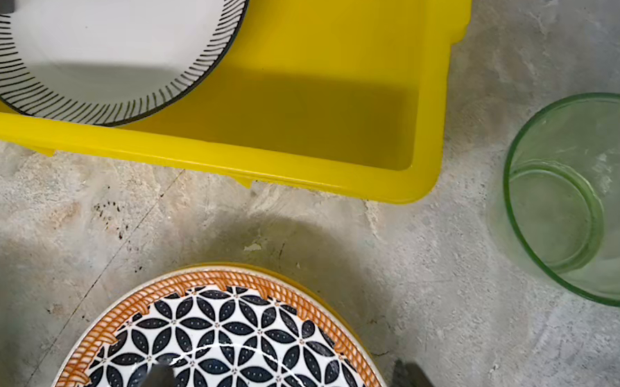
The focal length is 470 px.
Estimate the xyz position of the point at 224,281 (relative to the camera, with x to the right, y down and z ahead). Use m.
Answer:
(-0.049, 0.045, 0.273)

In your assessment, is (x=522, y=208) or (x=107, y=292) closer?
(x=522, y=208)

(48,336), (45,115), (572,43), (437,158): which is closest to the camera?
(437,158)

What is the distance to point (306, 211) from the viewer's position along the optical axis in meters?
0.312

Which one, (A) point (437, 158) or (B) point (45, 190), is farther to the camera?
(B) point (45, 190)

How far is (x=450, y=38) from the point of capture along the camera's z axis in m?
0.215

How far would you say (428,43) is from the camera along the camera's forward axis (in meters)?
0.215

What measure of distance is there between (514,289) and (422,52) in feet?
0.490

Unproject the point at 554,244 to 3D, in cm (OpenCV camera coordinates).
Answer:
(13.9, 2.5, 28.5)

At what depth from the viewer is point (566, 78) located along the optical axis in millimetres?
300

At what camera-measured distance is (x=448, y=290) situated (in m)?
0.295

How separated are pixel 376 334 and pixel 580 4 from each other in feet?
0.780

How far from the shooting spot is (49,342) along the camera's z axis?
1.058 ft

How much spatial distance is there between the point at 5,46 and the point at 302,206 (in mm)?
234

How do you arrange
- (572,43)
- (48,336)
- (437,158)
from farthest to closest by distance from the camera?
(48,336) > (572,43) > (437,158)

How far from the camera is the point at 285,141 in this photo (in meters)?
0.314

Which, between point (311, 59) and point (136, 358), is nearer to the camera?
point (136, 358)

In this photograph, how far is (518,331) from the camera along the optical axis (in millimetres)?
288

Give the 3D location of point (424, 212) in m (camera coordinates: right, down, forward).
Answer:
(0.070, 0.009, 0.302)

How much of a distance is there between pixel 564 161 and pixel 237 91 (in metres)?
0.208

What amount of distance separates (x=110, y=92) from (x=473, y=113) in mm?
241

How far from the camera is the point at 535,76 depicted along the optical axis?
0.303m

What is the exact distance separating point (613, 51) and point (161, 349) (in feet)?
1.081
